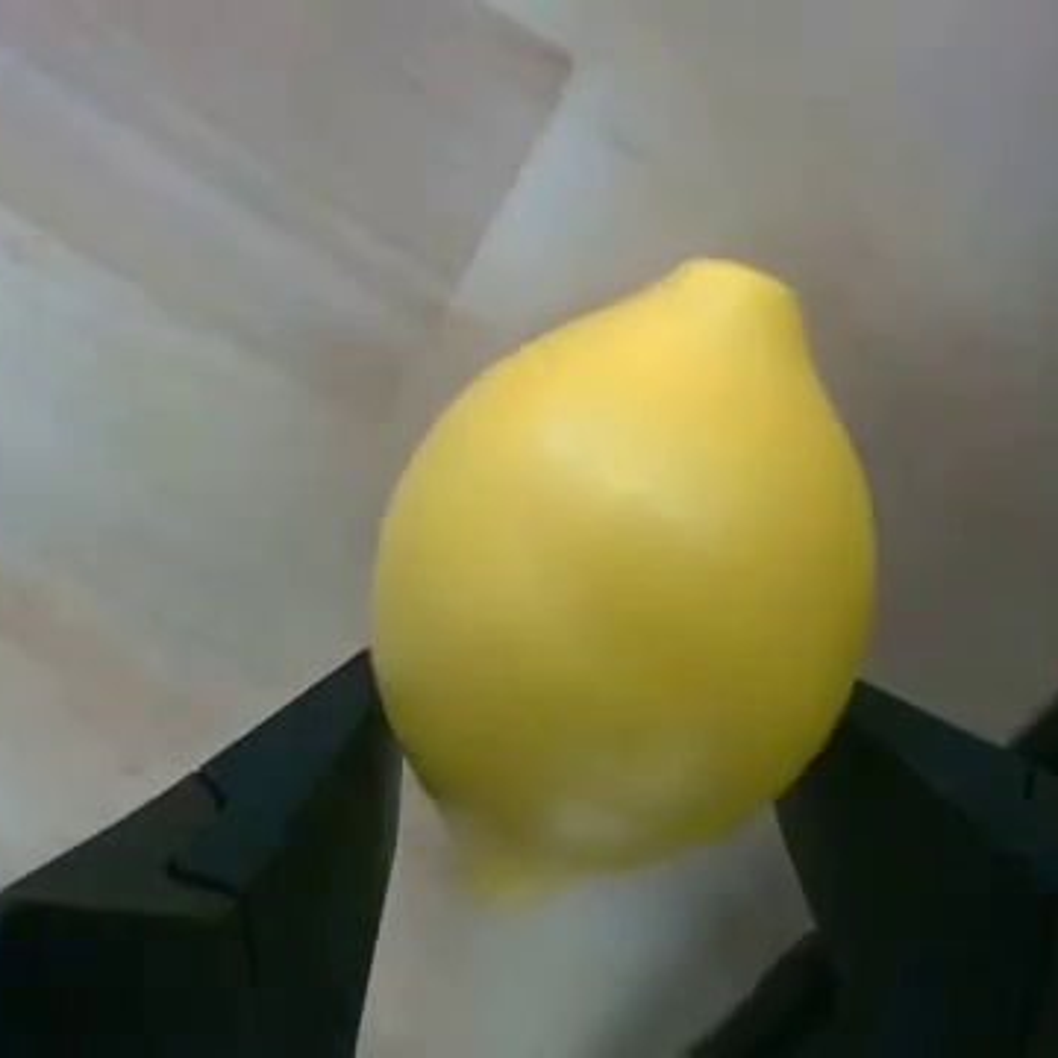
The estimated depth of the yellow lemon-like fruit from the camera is 7 centimetres.
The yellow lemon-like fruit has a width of 5 centimetres.
